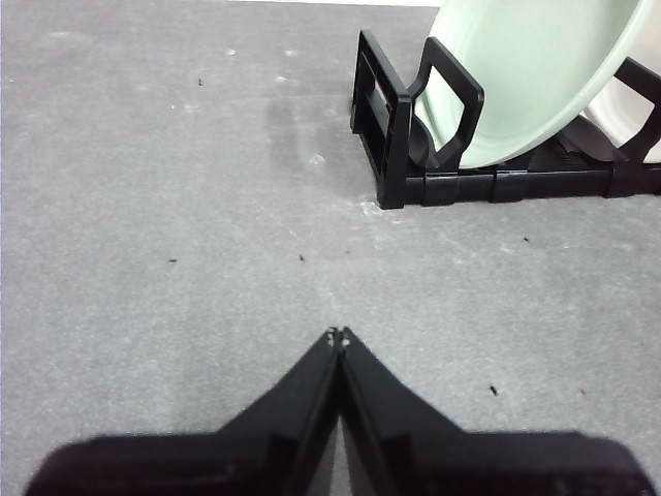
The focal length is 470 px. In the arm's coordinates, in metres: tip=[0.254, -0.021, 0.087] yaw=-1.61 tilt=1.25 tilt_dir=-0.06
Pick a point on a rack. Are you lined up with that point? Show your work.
Rack: at (576, 162)
Where the gripper would land if it went straight down: (324, 480)
Offset right in the picture ≈ 0.188 m
Offset up in the picture ≈ 0.238 m
Picture right, in the arm's axes = (cos(yaw), sin(yaw)) = (cos(-1.61), sin(-1.61)) = (-0.039, -0.999)
Picture up, in the arm's axes = (-sin(yaw), cos(yaw)) = (0.999, -0.039)
Move = offset right · picture right + offset up · picture up = 0.188 · (-0.039, -0.999) + 0.238 · (0.999, -0.039) = (0.230, -0.197) m
New position = tip + move = (0.254, -0.021) + (0.230, -0.197) = (0.484, -0.218) m
Distance to move = √(0.230² + (-0.197)²) = 0.303 m
Lined up (within 0.02 m)? 0.303 ≥ 0.02, so no
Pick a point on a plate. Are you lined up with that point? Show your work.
Plate: at (540, 56)
Where the gripper would land if it went straight down: (324, 480)
Offset right in the picture ≈ 0.131 m
Offset up in the picture ≈ 0.231 m
Picture right, in the arm's axes = (cos(yaw), sin(yaw)) = (cos(-1.61), sin(-1.61)) = (-0.039, -0.999)
Picture up, in the arm's axes = (-sin(yaw), cos(yaw)) = (0.999, -0.039)
Move = offset right · picture right + offset up · picture up = 0.131 · (-0.039, -0.999) + 0.231 · (0.999, -0.039) = (0.226, -0.140) m
New position = tip + move = (0.254, -0.021) + (0.226, -0.140) = (0.480, -0.161) m
Distance to move = √(0.226² + (-0.140)²) = 0.266 m
Lined up (within 0.02 m)? 0.266 ≥ 0.02, so no
